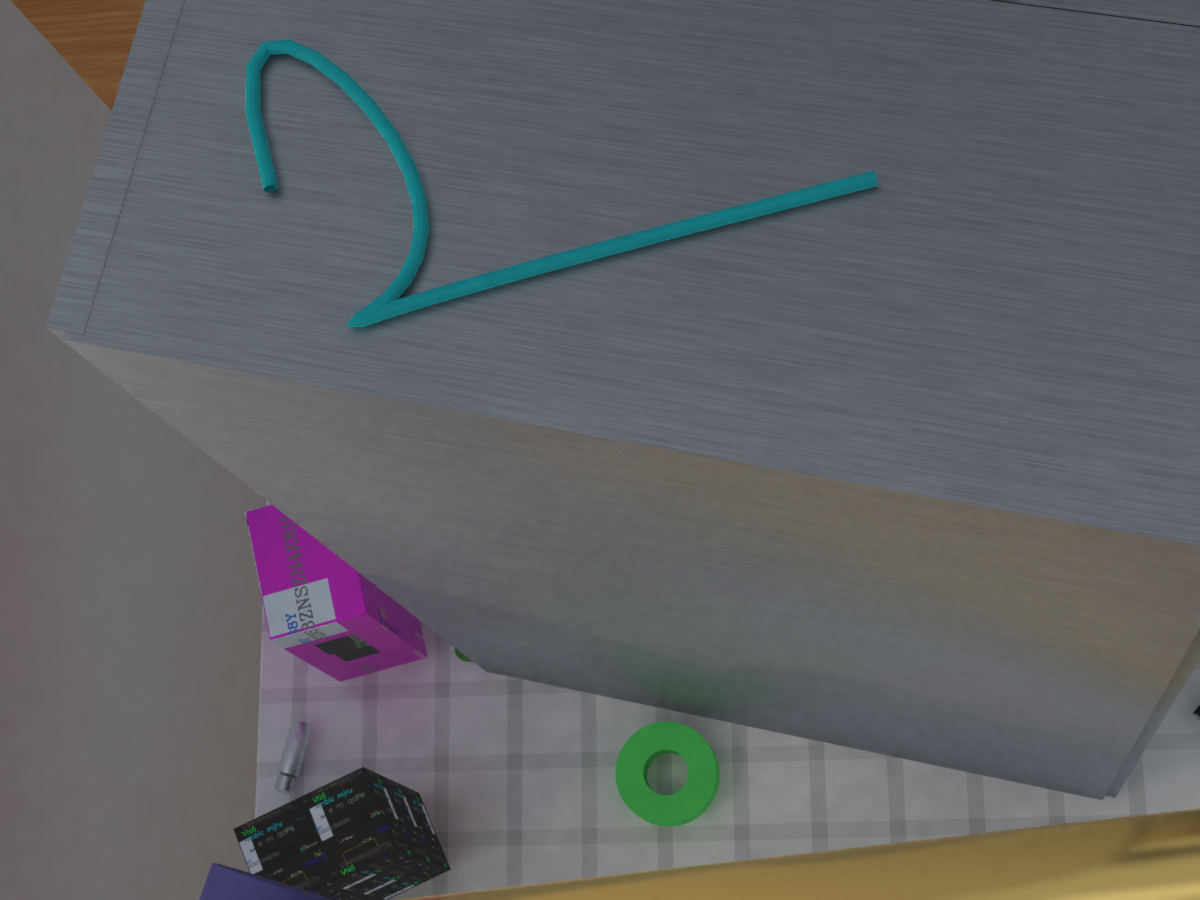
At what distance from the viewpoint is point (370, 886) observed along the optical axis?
142.3 centimetres

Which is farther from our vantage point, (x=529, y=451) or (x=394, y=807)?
(x=394, y=807)

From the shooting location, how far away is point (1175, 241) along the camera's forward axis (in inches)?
29.43

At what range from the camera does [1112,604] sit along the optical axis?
2.747ft

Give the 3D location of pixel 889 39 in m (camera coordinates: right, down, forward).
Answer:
(0.109, -0.155, 0.787)

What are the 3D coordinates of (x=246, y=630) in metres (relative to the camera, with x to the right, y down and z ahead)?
(-0.360, 0.184, 2.131)

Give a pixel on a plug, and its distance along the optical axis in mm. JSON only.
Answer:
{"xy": [292, 756], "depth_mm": 1520}

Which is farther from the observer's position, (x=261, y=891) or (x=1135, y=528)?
(x=261, y=891)

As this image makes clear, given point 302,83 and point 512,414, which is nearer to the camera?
point 512,414

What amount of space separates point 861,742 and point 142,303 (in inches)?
29.93

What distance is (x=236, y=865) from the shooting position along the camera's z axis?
2063 millimetres

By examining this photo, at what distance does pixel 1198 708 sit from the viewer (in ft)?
4.688

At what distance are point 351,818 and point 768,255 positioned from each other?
0.705m

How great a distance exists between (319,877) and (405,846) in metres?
0.062

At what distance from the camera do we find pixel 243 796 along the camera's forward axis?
2.094m

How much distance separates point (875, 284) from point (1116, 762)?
1.917 ft

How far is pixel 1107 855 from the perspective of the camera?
109.6 centimetres

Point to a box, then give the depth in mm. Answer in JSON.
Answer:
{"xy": [347, 840], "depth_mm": 1359}

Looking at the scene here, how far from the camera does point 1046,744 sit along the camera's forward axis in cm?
124.3
